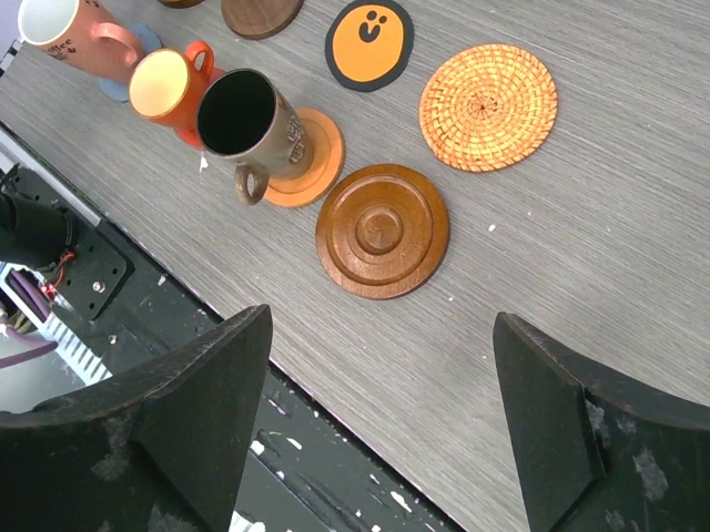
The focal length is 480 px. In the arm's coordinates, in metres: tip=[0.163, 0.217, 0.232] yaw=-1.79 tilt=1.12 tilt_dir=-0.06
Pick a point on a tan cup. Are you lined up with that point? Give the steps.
Tan cup: at (249, 126)
Spot straight below the gripper: (474, 351)
Offset right in the image ≈ -0.162 m
Offset up in the image ≈ 0.173 m
Image right, in the arm's axes = (cos(yaw), sin(yaw)) = (cos(-1.79), sin(-1.79)) = (-0.217, -0.976)
Image up, in the arm's axes = (-sin(yaw), cos(yaw)) = (0.976, -0.217)
Move = offset right × image right + offset up × image up = -0.162 × (-0.217, -0.976) + 0.173 × (0.976, -0.217) = (0.204, 0.121) m
Target = tip + move = (0.163, 0.217) + (0.204, 0.121) = (0.367, 0.338) m
Distance to move = √(0.204² + 0.121²) = 0.237 m
Lined up (within 0.02 m)? 0.237 ≥ 0.02, so no
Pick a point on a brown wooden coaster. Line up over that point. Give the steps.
Brown wooden coaster: at (383, 224)
Spot straight below the gripper: (474, 351)
Offset right in the image ≈ -0.067 m
Offset up in the image ≈ 0.100 m
Image right, in the arm's axes = (cos(yaw), sin(yaw)) = (cos(-1.79), sin(-1.79)) = (-0.217, -0.976)
Image up, in the arm's axes = (-sin(yaw), cos(yaw)) = (0.976, -0.217)
Move = offset right × image right + offset up × image up = -0.067 × (-0.217, -0.976) + 0.100 × (0.976, -0.217) = (0.112, 0.044) m
Target = tip + move = (0.163, 0.217) + (0.112, 0.044) = (0.275, 0.261) m
Distance to move = √(0.112² + 0.044²) = 0.120 m
Lined up to begin with (within 0.02 m)? 0.120 ≥ 0.02, so no
